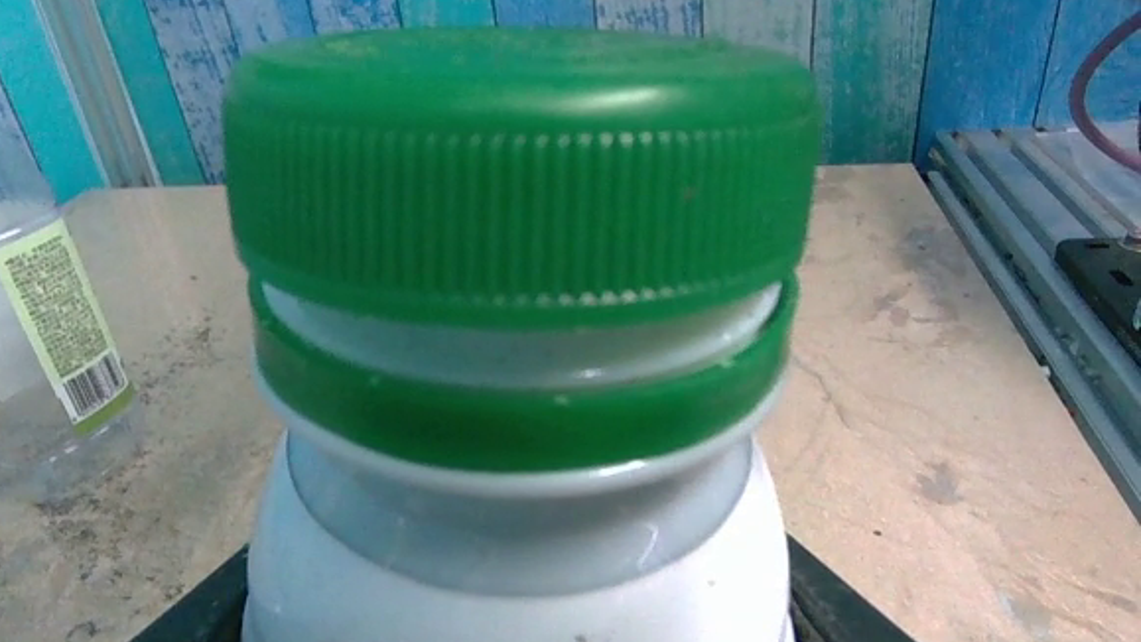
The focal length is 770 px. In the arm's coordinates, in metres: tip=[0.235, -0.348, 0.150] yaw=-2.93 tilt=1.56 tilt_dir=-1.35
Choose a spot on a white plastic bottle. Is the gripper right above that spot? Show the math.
White plastic bottle: pixel (511, 625)
Where the gripper would land: below the picture
Offset right in the picture ≈ 0.002 m
Offset up in the picture ≈ -0.029 m (measured parallel to the ground, though from here the point appears above the landing spot)
Picture right, in the arm's axes = (cos(yaw), sin(yaw)) = (cos(-2.93), sin(-2.93)) = (-0.978, -0.210)
Picture up, in the arm's axes = (-sin(yaw), cos(yaw)) = (0.210, -0.978)
Move = offset right × picture right + offset up × picture up = 0.002 × (-0.978, -0.210) + (-0.029) × (0.210, -0.978) = (-0.008, 0.028) m
Goal = tip + move = (0.235, -0.348) + (-0.008, 0.028) = (0.227, -0.320) m
Length of the move = √((-0.008)² + 0.028²) = 0.029 m
Lined up (within 0.02 m)? 0.029 ≥ 0.02, so no
